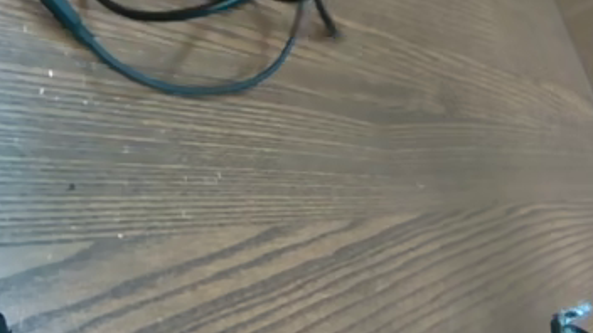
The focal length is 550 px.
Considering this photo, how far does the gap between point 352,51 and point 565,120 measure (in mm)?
452

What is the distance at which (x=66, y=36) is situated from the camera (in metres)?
0.257

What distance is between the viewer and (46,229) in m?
0.221

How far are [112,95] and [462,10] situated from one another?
48.2cm

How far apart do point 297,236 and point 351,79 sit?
0.149 meters

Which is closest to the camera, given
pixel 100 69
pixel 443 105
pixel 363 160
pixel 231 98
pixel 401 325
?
pixel 100 69

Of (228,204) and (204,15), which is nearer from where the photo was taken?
(228,204)

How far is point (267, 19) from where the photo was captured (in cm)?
36.9

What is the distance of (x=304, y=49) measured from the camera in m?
0.387

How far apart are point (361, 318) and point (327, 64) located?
0.180 meters

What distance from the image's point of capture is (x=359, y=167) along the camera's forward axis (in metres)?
0.385

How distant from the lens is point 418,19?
0.538m

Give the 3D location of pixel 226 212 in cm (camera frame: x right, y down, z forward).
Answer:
(-3.7, 2.4, 29.0)

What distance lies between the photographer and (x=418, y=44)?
518mm

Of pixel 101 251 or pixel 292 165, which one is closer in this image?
pixel 101 251

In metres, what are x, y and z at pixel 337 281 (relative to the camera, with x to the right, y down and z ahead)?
(0.024, 0.069, 0.331)

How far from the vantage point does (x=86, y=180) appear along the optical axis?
0.789 feet

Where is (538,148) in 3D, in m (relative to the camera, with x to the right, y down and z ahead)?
(0.280, -0.021, 0.638)

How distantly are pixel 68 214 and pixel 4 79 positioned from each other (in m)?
0.064

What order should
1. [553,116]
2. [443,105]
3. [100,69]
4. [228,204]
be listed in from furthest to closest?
[553,116] → [443,105] → [228,204] → [100,69]

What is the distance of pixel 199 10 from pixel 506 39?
1.644 feet

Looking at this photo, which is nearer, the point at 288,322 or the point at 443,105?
the point at 288,322

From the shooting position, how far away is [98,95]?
0.259 metres
